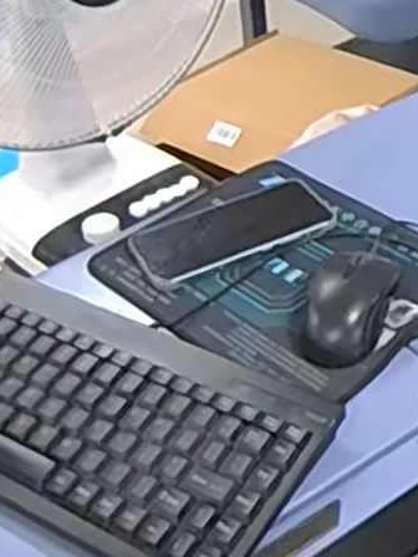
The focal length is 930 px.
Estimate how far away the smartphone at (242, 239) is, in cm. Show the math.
Edges: (139, 266), (320, 198)
Physical span parallel to the image plane ~ 15.7 cm
Apparent span = sqrt((320 - 139)**2 + (266 - 198)**2) = 193 px
Distance = focal length * physical span / apparent span = 930 * 15.7 / 193 = 75.7 cm
